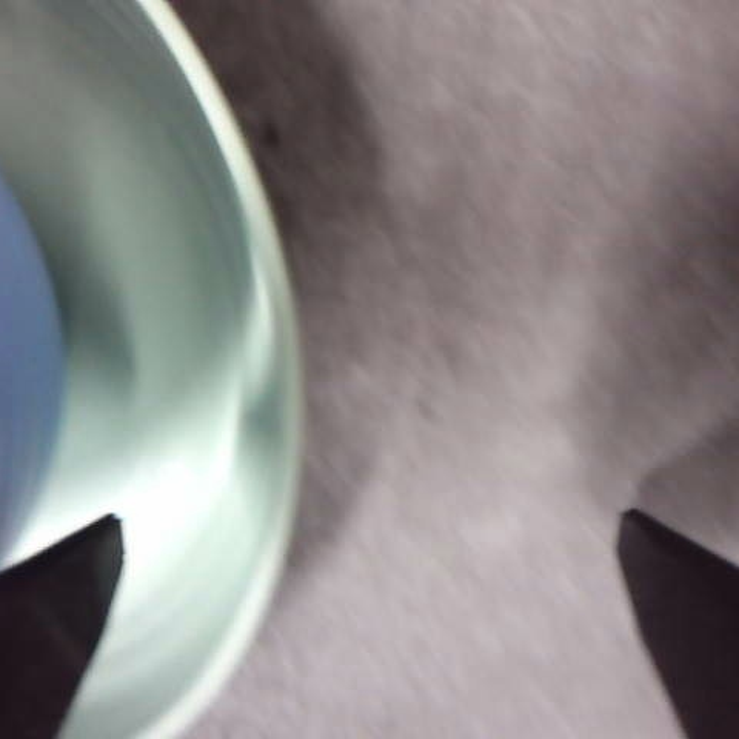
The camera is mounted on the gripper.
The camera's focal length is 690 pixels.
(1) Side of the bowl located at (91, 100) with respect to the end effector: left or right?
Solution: Left
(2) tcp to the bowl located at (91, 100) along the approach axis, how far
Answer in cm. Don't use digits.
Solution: Five centimetres
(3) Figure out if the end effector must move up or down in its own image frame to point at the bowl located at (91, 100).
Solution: Up
